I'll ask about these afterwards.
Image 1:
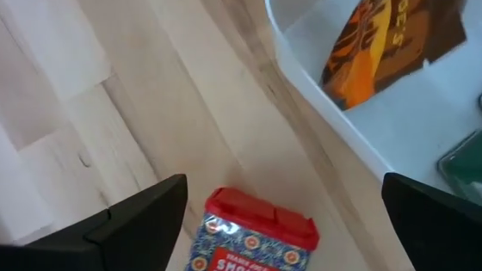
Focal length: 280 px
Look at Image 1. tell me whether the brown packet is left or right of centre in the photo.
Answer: right
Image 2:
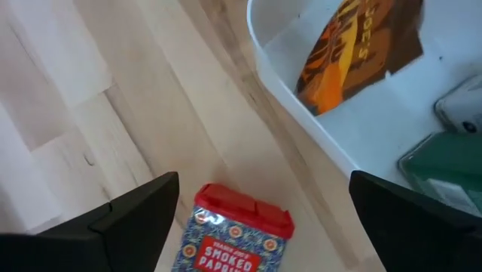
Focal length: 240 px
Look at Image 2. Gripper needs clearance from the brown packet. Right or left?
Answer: left
